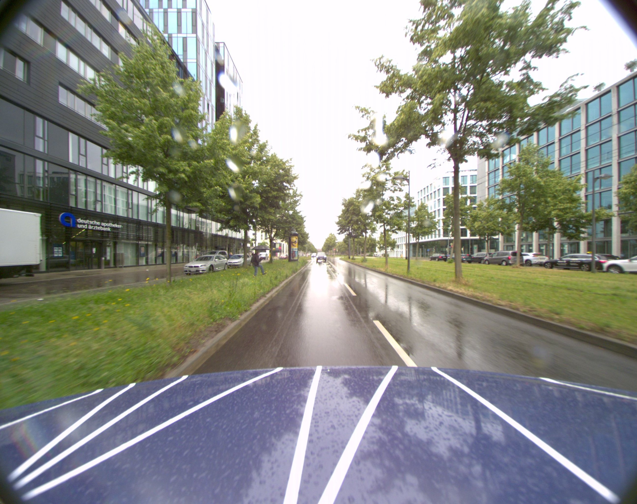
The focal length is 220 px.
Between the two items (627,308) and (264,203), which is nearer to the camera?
(627,308)

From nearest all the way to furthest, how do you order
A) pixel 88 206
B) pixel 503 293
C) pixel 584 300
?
pixel 584 300 < pixel 503 293 < pixel 88 206

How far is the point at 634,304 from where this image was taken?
21.6 ft

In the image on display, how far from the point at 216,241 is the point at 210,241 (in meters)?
3.31

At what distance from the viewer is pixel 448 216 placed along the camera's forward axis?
99.1ft

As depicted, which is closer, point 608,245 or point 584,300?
point 584,300

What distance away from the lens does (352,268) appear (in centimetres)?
2534

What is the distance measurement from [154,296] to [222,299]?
9.46 ft

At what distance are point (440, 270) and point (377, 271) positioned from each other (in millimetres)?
5898

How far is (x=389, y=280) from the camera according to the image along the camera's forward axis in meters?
13.7

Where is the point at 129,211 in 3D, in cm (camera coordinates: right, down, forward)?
(-2237, -501, 2636)

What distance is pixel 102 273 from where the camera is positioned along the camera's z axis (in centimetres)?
1749

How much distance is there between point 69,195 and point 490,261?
42.9 meters

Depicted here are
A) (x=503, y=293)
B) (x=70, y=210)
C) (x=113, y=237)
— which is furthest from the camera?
(x=113, y=237)

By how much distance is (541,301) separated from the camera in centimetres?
718

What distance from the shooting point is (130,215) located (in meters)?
23.0

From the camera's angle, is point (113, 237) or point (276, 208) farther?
point (113, 237)

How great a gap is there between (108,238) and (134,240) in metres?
2.75

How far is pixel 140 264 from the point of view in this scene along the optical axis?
2450cm

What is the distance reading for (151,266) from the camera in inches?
972

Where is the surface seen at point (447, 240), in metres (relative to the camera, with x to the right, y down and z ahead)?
(42.23, -4.77, 73.98)

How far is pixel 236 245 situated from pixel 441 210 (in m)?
65.2

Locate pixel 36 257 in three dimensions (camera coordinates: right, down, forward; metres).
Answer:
(-14.05, 0.13, 11.11)
